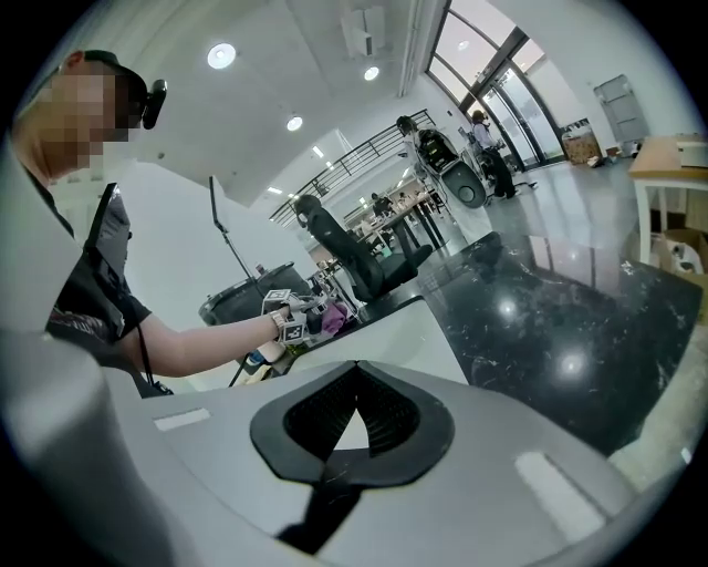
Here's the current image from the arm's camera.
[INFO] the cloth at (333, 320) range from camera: 47 cm
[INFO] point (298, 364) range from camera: 47 cm
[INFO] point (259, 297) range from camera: 137 cm
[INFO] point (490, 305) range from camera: 22 cm
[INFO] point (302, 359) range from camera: 49 cm
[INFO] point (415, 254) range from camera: 103 cm
